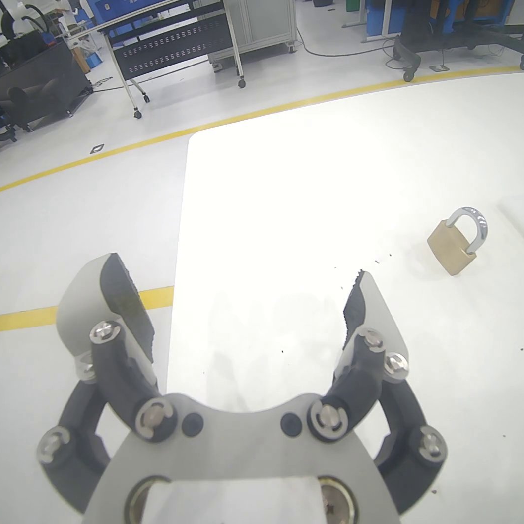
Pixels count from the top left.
grip width for the lock - 5.5 cm
